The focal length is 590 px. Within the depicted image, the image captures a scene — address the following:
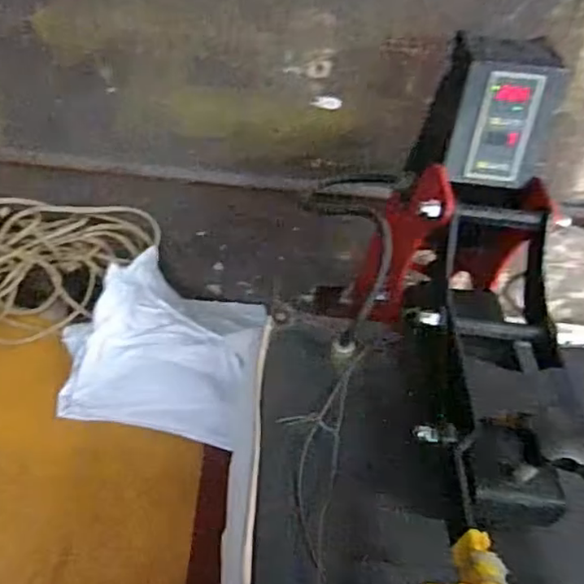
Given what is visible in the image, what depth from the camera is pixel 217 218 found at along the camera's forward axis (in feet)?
3.16

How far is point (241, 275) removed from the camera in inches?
39.91

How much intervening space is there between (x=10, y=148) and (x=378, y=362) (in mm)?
617

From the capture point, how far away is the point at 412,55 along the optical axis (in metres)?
0.78

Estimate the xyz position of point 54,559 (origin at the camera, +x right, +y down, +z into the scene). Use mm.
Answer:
(-301, 341, 672)

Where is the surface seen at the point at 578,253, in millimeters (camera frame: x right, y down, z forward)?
(406, -47, 1018)

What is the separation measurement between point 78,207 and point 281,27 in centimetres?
39.5

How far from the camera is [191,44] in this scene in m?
0.74

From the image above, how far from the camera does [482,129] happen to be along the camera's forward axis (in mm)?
647

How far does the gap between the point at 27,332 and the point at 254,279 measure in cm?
39.2

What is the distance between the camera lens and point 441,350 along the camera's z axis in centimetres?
56.3

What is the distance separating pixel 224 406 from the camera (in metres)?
0.82

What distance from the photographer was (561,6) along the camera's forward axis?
29.93 inches

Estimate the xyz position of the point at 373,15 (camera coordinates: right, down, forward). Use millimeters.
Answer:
(78, -310, 750)

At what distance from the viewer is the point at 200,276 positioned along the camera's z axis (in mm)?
1013

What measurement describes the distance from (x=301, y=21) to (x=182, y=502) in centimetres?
61.0
